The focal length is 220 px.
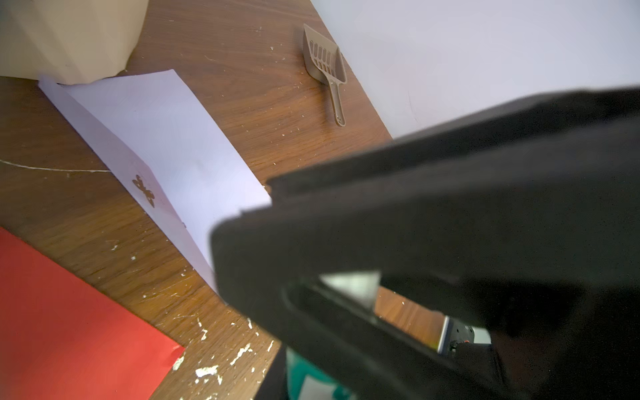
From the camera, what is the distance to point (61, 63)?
16.5 cm

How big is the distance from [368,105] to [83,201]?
19.56 inches

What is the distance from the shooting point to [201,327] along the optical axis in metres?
0.191

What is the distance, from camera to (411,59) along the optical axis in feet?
1.537

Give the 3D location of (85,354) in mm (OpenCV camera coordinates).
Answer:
(-155, 84, 147)

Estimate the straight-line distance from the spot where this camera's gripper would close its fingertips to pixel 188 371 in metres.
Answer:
0.147

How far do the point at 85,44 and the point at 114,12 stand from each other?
3.1cm

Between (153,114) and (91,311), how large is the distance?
16.6 cm

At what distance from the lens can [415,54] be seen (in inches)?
18.18

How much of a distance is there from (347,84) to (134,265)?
1.556 ft

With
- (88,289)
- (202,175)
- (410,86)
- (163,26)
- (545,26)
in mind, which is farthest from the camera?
(410,86)

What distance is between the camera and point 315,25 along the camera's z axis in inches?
18.79

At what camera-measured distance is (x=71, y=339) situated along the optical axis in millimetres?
145

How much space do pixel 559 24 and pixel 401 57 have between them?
0.238m

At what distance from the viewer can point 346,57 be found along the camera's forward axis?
53.2cm

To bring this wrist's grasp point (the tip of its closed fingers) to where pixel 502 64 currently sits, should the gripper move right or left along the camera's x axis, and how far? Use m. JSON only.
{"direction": "right", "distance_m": 0.323}

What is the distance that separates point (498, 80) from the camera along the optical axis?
0.412 m

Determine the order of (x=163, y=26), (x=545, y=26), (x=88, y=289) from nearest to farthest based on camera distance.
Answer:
1. (x=88, y=289)
2. (x=163, y=26)
3. (x=545, y=26)

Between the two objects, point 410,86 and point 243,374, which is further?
point 410,86

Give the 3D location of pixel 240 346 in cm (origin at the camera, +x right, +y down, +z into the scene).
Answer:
(-7.3, 10.9, 20.4)

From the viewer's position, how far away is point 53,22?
0.142 metres

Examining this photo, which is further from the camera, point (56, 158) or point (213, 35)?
point (213, 35)

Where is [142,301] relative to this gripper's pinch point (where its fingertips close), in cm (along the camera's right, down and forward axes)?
(-13.8, 1.1, 7.8)

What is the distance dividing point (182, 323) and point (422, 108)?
54.8 cm

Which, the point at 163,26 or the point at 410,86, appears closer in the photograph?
the point at 163,26

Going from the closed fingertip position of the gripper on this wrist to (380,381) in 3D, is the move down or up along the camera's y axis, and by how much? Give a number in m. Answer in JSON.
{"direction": "up", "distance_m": 0.023}

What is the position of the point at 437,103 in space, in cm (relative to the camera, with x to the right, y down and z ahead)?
(24.5, -22.4, 47.5)
